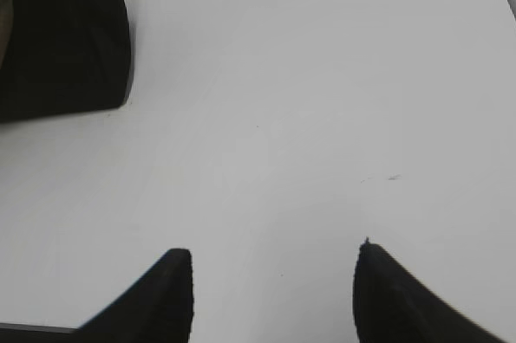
The horizontal and vertical correction to target the bag at (61, 52) is 182 mm left and 29 mm up.
Measured along the approach axis, the fingertips are short of the bag at (61, 52) by 298 mm.
